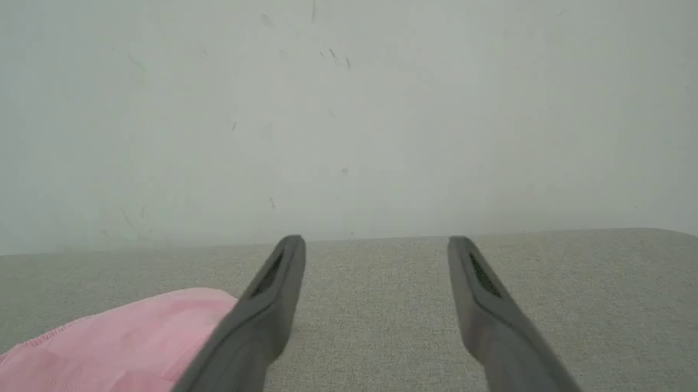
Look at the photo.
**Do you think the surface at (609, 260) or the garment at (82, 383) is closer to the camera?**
garment at (82, 383)

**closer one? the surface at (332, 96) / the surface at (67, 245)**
surface at (332, 96)

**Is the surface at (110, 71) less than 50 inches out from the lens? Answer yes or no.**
yes

